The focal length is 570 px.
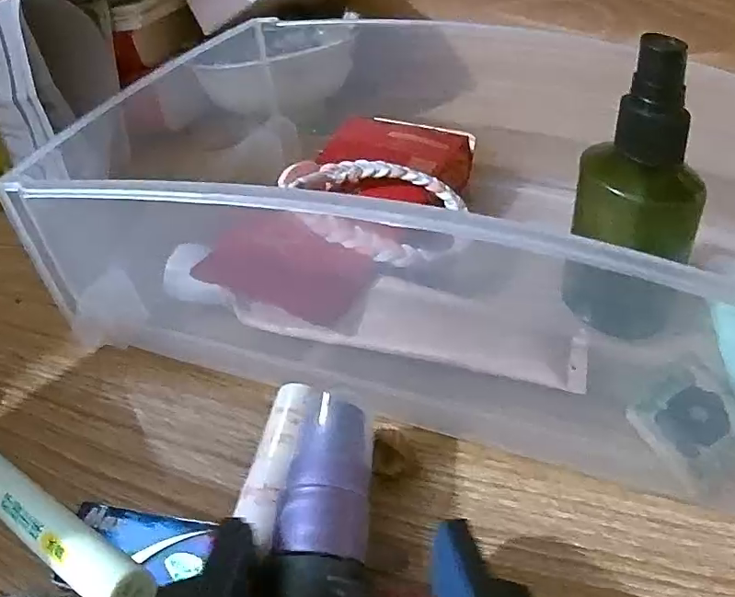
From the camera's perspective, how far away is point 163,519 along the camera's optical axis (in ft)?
0.446

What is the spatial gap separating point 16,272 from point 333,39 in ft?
0.645

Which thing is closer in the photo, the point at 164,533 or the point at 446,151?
the point at 164,533

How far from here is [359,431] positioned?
13.8 cm

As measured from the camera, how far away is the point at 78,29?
26.5cm

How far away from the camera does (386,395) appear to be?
0.515 feet

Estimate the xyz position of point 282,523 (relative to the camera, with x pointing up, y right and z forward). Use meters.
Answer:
(-0.049, -0.018, 0.115)

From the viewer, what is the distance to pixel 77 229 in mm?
153

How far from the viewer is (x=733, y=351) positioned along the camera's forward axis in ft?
0.312

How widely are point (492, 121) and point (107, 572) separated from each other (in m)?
0.231

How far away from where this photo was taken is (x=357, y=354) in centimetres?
14.9

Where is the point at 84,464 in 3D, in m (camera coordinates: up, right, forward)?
(-0.051, -0.092, 0.161)

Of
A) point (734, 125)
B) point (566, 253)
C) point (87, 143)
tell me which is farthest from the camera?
point (734, 125)

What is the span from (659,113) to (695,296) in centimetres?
7.0

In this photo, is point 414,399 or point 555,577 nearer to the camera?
point 555,577

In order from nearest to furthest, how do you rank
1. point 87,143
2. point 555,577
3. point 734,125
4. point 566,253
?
point 566,253 < point 555,577 < point 87,143 < point 734,125

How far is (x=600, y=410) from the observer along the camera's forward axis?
12.5 cm

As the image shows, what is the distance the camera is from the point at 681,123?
13.8 centimetres

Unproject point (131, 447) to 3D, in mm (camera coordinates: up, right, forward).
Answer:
(-46, -75, 165)

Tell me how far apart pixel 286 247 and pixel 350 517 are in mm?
62

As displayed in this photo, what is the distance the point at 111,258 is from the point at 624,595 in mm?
170

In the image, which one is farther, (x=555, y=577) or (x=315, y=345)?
(x=315, y=345)

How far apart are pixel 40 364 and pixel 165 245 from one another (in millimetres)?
102
